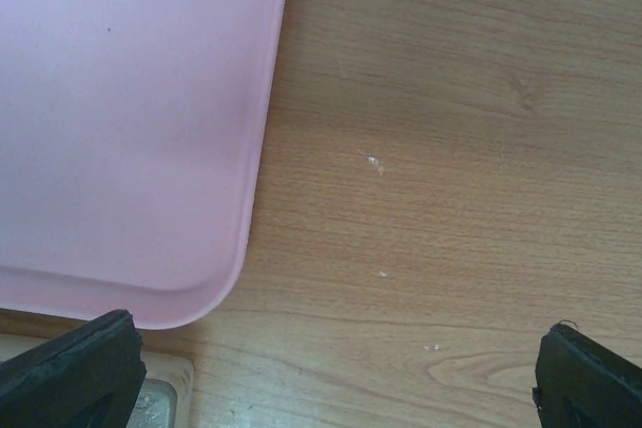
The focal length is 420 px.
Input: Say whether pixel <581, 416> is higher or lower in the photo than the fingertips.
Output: Lower.
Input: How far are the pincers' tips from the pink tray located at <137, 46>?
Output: Roughly 5.6 in.
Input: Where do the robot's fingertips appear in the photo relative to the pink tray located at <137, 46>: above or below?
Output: Below.
